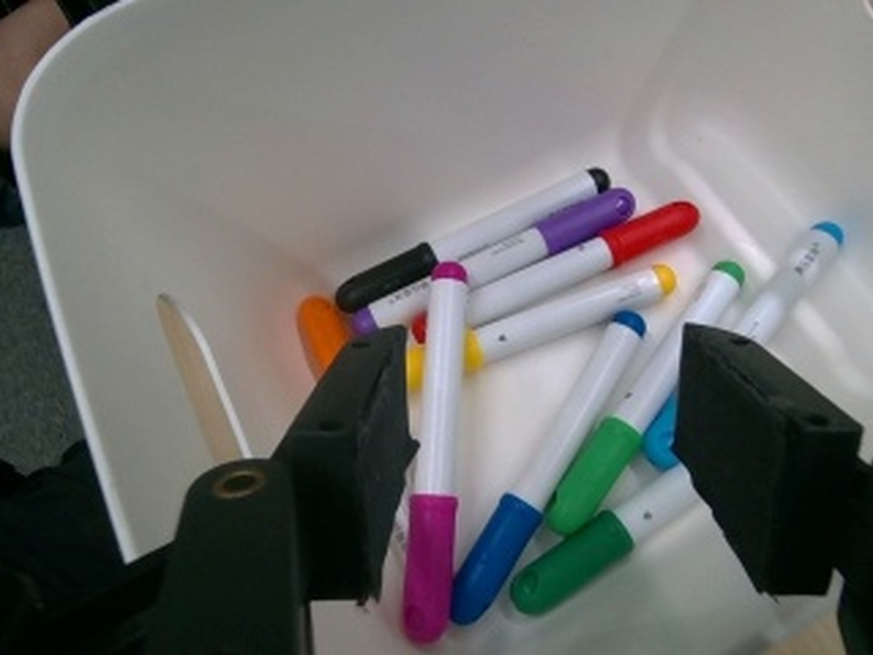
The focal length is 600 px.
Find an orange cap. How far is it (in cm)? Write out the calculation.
Location: (323, 328)
Endpoints: (300, 340), (345, 327)
Size in the image = sqrt((345 - 300)^2 + (340 - 327)^2) = 47 px
Physical size: about 1.8 cm
Distance from the camera = focal length * physical size / size in the image = 600 * 1.8 / 47 = 23.0 cm
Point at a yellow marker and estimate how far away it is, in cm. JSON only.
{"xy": [557, 312], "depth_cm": 24.5}
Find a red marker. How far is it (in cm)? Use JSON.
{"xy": [626, 238], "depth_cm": 25.4}
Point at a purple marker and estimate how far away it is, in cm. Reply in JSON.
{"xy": [557, 230], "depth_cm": 25.4}
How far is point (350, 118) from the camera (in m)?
0.200
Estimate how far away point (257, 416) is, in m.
0.179
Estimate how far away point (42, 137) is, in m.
0.129
